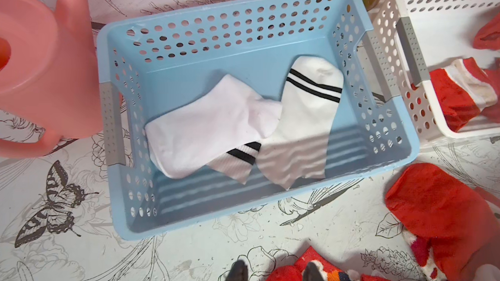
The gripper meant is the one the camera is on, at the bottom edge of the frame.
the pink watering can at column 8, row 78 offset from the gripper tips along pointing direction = 13.9 cm
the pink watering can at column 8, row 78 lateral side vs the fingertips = left
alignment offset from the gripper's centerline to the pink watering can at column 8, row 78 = 21.7 cm to the left; 3.4 cm up
